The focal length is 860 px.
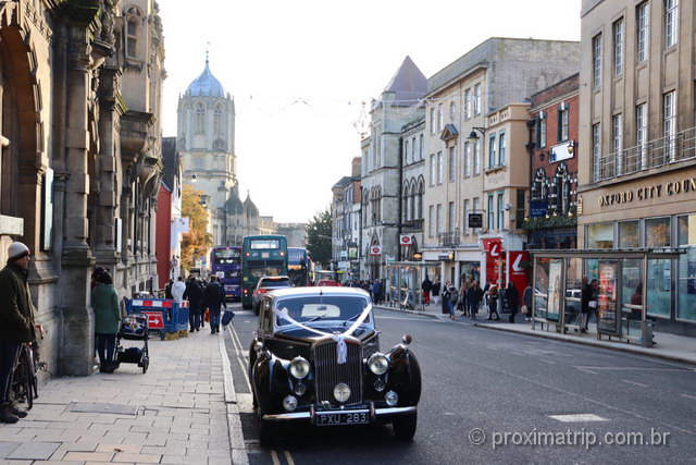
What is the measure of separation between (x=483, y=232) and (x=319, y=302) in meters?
39.5

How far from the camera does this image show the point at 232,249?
56.0m

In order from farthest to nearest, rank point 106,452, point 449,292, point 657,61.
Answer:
point 449,292 > point 657,61 > point 106,452

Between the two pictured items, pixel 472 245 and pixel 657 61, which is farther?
pixel 472 245

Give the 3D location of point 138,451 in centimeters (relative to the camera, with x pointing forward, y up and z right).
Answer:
(835, -213, -204)

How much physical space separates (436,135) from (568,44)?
38.8ft

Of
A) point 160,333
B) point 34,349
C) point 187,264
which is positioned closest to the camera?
point 34,349

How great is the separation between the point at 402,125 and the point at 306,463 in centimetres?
6944

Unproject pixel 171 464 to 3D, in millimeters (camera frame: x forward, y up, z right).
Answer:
(7902, -2133, -1627)

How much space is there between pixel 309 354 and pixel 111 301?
600cm

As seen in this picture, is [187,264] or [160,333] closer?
[160,333]

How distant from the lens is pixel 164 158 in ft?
207

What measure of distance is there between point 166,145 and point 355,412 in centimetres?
6001

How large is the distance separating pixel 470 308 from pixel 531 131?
10264 mm

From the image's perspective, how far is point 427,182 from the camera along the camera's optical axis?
62.8m

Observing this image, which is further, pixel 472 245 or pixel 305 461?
pixel 472 245

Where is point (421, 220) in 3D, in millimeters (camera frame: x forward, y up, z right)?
(65938, 919, 5640)

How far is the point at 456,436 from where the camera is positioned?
386 inches

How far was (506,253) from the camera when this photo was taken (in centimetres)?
4481

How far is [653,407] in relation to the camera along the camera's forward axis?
11.9 m

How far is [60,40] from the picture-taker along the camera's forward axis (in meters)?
14.3

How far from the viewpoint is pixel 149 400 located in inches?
463

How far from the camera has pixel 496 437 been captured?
963 cm
